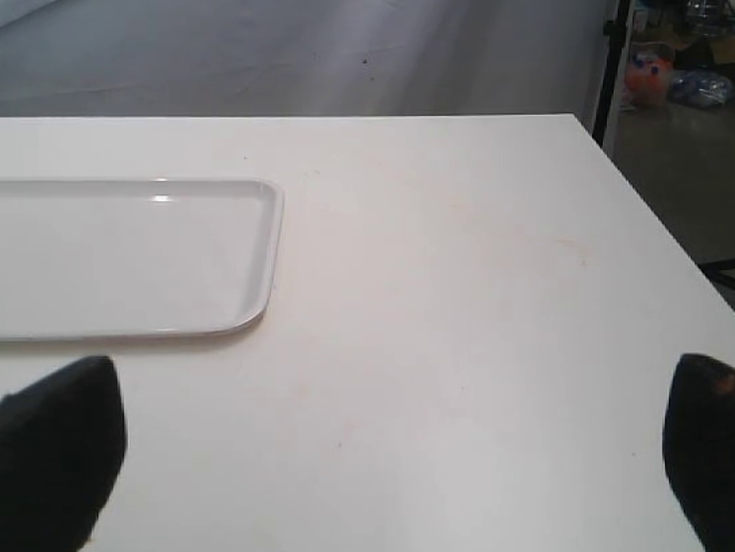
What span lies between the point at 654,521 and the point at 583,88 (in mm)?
1063

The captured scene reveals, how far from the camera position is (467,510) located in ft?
1.060

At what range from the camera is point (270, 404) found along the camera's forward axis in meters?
0.375

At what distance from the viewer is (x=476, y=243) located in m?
0.511

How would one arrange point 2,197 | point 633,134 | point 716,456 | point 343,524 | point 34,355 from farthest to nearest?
point 633,134, point 2,197, point 34,355, point 343,524, point 716,456

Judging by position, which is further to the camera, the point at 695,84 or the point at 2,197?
the point at 695,84

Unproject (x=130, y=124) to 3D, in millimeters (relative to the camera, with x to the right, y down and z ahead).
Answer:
(-237, -152, 671)

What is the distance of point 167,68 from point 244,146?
24.87 inches

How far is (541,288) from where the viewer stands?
466 mm

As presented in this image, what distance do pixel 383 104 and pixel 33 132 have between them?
70.5cm

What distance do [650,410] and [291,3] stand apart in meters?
0.952

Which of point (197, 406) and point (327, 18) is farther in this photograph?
point (327, 18)

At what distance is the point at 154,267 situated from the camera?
1.556ft

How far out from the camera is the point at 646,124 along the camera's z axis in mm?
2623

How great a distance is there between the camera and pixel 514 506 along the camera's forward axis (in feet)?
1.068

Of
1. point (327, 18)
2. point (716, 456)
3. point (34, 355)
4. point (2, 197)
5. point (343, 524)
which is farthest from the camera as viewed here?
point (327, 18)

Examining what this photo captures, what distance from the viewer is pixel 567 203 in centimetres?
56.5

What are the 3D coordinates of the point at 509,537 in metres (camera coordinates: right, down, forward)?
(0.066, 0.121, 0.312)

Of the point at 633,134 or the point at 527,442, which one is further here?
the point at 633,134

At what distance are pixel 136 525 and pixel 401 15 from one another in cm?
100.6

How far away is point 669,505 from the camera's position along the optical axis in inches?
12.87

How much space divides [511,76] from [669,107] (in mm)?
1895

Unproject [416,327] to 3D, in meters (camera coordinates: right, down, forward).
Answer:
(0.031, 0.033, 0.430)
